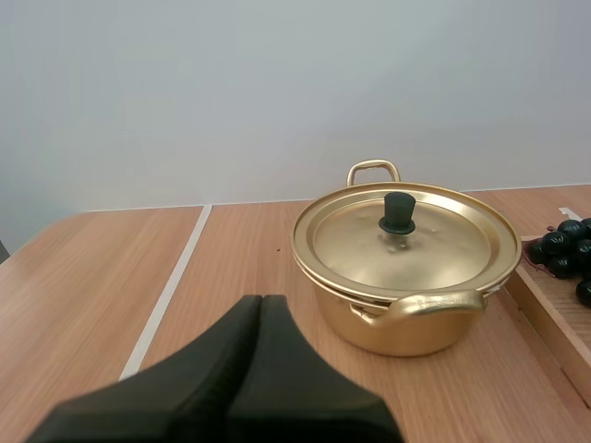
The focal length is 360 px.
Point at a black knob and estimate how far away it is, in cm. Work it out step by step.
Pixel: (399, 203)
Edges: (397, 192), (397, 233)
Size in the image = 233 - 192 = 41 px
True size ~ 3.2 cm
Depth = focal length * true size / size in the image = 360 * 3.2 / 41 = 28.1 cm
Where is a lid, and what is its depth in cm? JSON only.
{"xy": [389, 240], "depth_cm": 26.6}
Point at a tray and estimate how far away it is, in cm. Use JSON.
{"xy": [547, 299], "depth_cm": 27.3}
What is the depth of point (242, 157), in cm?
46.9
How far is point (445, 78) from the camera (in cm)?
41.5
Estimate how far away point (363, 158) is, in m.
0.47
